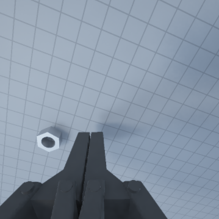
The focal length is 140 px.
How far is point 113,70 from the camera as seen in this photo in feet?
0.295

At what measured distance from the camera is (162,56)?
88 mm

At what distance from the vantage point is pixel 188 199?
0.494 ft

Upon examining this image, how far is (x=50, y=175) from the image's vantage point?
0.128 m

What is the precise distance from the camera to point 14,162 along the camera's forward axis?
11.9 cm

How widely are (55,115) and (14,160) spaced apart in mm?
62

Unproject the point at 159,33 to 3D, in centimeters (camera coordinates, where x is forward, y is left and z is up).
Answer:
(8.2, -2.9, 4.4)

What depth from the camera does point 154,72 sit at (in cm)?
9.2

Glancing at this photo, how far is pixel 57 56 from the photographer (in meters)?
0.084

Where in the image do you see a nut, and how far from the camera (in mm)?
(48, 142), 108 mm

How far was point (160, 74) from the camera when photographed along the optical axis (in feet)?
0.303

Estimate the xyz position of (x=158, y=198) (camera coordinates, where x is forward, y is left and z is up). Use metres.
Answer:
(0.149, -0.052, -0.094)
